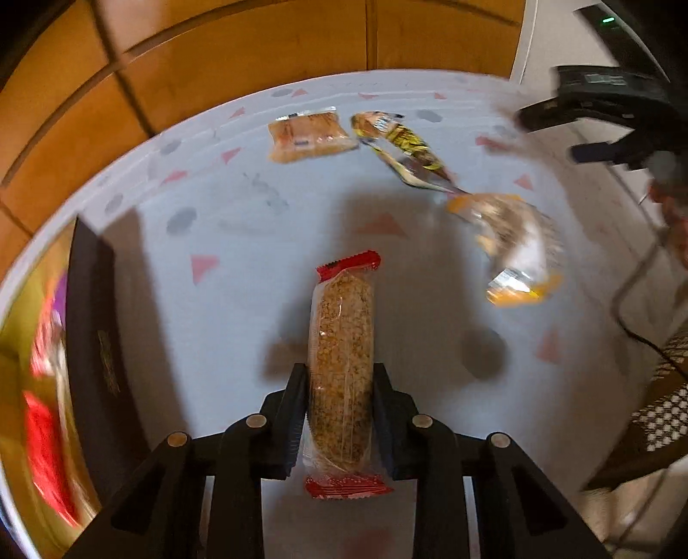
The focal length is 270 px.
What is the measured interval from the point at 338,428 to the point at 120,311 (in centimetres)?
18.1

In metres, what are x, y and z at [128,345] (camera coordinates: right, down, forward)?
(-0.147, 0.032, 0.141)

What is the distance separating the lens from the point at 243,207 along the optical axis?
0.18 m

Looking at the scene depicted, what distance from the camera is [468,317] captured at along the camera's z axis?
138mm

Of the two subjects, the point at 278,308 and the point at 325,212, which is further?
the point at 325,212

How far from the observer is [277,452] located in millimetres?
65

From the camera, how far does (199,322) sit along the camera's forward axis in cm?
14.6

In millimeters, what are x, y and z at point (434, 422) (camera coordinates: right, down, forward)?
(30, 39, 73)

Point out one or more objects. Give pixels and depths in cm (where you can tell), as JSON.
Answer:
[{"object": "orange granola packet", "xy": [514, 247], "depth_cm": 12.8}, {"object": "granola bar", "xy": [342, 357], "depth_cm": 10.3}, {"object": "yellow-and-black wrapper", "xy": [404, 148], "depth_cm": 16.8}, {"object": "patterned table", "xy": [241, 327], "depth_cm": 14.3}, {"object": "cable", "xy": [617, 309]}, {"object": "orange cracker pack", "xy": [308, 136], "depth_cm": 18.8}]

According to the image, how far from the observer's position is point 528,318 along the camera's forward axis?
0.13 metres

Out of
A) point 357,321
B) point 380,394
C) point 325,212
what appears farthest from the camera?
point 325,212

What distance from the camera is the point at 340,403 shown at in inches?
3.73

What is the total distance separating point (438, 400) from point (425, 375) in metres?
0.01

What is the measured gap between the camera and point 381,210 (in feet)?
0.57

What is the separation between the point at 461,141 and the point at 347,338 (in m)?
0.24

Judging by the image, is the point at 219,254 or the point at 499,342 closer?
the point at 499,342

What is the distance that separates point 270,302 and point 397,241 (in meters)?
0.09

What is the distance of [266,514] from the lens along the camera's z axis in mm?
98
